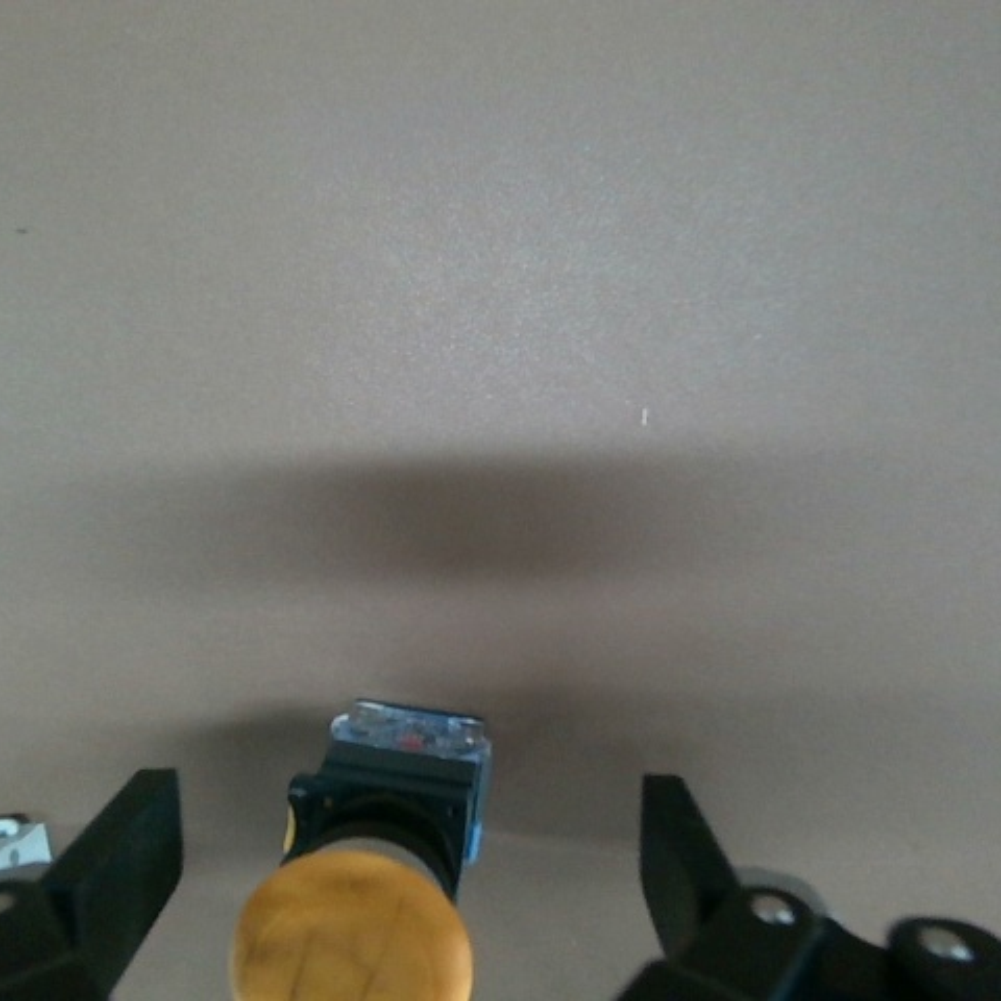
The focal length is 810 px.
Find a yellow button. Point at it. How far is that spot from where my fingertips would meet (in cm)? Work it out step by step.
Where the fingertips would meet: at (419, 797), depth ≈ 16.4 cm
Yellow button: at (357, 939), depth ≈ 12.3 cm
Ahead = object depth − fingertip depth = 12.3 − 16.4 = -4.1 cm
Right of the fingertips ≈ -0.7 cm
Down from the fingertips ≈ 0.7 cm
Straight-line distance = √(ahead² + right² + down²) = √((-4.1)² + (-0.7)² + 0.7²) = 4.2 cm
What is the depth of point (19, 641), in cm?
20.2
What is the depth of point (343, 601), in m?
0.196
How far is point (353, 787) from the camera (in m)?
0.164
